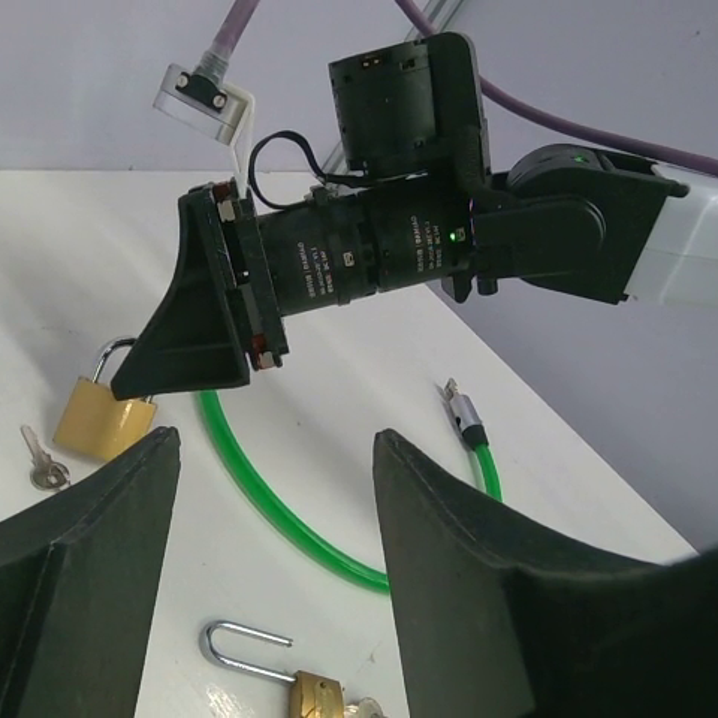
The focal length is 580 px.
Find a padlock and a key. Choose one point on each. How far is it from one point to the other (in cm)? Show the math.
Padlock: pixel (99, 425), depth ~ 34.0 cm
Key: pixel (50, 474), depth ~ 31.6 cm
Gap in the image plane ~ 3.2 cm
Depth gap = 34.0 - 31.6 = 2.4 cm
Distance = sqrt(gap in the image plane**2 + depth gap**2) = sqrt(3.2**2 + 2.4**2) = 4.0 cm
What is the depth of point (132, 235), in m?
0.51
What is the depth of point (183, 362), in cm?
30.7
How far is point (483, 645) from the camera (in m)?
0.07
